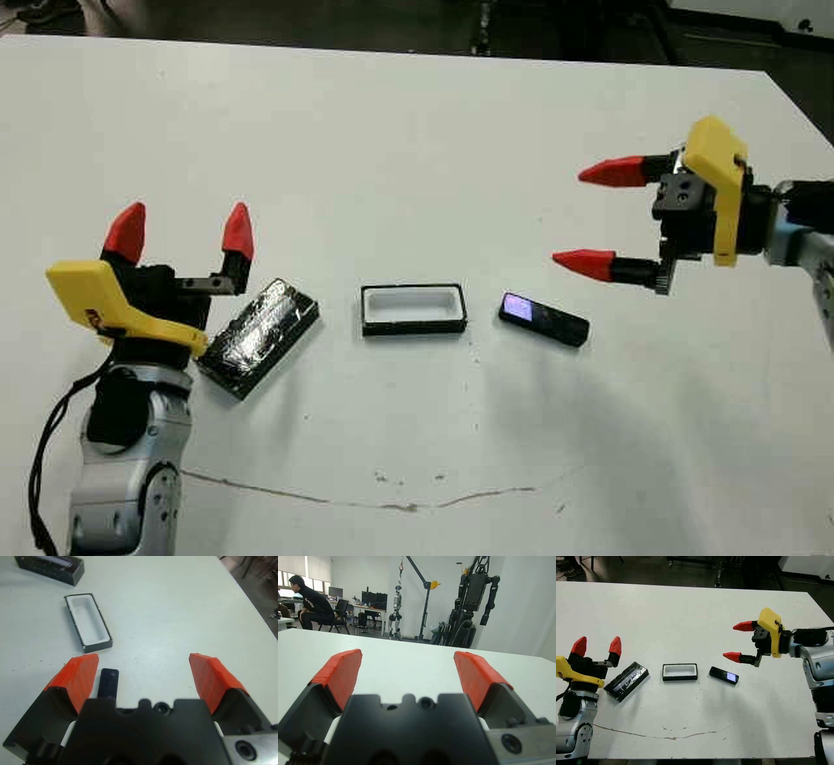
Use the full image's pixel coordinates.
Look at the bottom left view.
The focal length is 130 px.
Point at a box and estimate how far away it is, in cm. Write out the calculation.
Position in the image: (87, 621)
Opposite edges: (79, 593), (99, 649)
Apparent size = sqrt((99 - 79)^2 + (649 - 593)^2) = 59 px
True size: about 10.8 cm
Depth = focal length * true size / apparent size = 130 * 10.8 / 59 = 23.8 cm
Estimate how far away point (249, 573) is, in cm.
249.7
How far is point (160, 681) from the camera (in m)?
0.245
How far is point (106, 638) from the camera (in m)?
0.217
